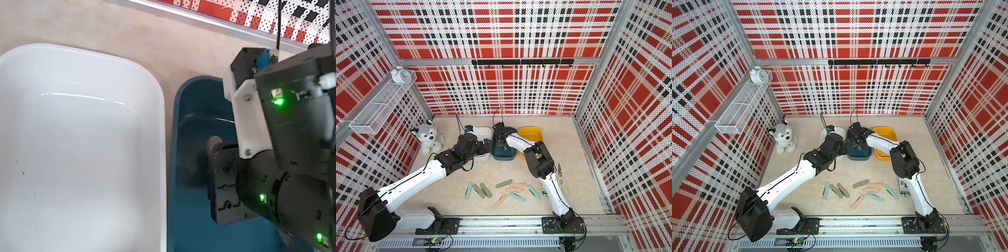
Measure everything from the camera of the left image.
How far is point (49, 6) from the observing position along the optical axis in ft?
1.404

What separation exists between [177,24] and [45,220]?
34.4 cm

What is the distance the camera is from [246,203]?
0.740ft

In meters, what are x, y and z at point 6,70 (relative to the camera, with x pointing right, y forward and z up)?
(-0.151, 0.291, 0.048)

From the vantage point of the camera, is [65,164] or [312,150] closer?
[312,150]

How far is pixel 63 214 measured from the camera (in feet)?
0.950

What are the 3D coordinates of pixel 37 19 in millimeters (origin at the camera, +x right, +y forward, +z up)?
(-171, 412, 131)

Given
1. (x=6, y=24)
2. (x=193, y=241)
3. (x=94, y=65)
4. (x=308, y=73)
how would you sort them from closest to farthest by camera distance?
(x=308, y=73) → (x=193, y=241) → (x=94, y=65) → (x=6, y=24)

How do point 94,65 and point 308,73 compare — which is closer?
point 308,73

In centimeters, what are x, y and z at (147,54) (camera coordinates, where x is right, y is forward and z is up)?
(-2.7, 42.9, 9.7)

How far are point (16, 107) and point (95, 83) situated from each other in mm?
86

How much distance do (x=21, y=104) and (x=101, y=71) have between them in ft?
0.303

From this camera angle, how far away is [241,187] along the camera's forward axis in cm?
23.0

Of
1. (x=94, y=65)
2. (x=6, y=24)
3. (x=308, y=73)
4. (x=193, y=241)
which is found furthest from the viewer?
(x=6, y=24)

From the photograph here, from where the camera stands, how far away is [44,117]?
0.337 m

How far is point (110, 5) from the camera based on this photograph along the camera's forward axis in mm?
462

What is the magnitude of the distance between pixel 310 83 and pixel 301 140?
0.028 meters

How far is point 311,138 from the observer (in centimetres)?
13.4

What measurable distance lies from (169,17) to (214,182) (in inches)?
13.18

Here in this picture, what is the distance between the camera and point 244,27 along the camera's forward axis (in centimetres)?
56.0

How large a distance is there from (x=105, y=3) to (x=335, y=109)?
41.5 centimetres

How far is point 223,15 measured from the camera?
556mm
